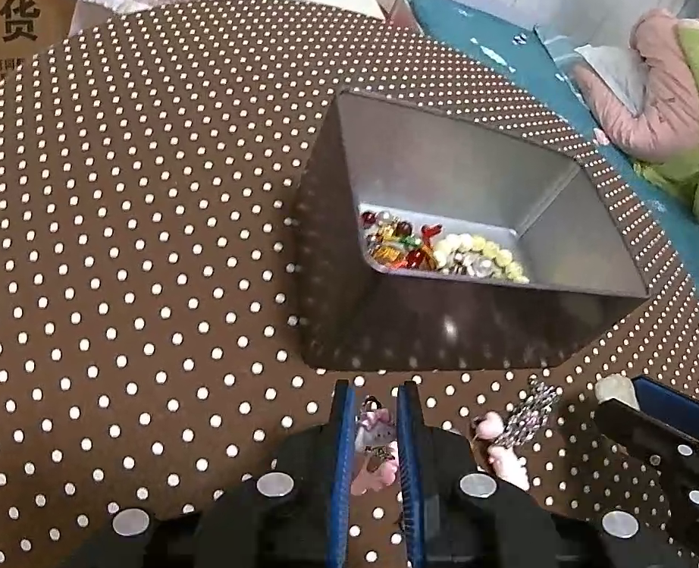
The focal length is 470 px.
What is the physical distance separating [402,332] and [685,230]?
4.465 feet

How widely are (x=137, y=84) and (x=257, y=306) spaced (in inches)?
6.61

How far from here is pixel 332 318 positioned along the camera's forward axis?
0.159 metres

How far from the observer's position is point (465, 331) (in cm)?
17.3

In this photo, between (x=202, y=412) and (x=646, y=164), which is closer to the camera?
(x=202, y=412)

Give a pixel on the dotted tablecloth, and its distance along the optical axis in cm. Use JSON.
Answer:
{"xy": [109, 284], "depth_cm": 17.3}

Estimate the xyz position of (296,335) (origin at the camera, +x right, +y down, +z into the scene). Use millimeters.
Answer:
(-22, 21, 190)

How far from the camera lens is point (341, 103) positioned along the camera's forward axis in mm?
186

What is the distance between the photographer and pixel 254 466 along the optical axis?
0.154 meters

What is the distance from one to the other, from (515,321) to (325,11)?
1.162ft

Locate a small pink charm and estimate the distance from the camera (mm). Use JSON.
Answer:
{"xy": [374, 435], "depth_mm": 133}

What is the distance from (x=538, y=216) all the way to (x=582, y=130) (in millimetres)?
1141

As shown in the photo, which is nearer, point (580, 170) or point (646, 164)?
point (580, 170)

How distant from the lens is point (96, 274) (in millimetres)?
173

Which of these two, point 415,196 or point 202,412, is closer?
point 202,412

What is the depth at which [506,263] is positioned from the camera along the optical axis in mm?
251

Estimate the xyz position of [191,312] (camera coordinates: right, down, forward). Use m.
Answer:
(-0.064, 0.012, 0.180)

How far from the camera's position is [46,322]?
0.154 m

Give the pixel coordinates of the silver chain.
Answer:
(530,416)

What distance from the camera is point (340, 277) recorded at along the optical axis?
150 millimetres
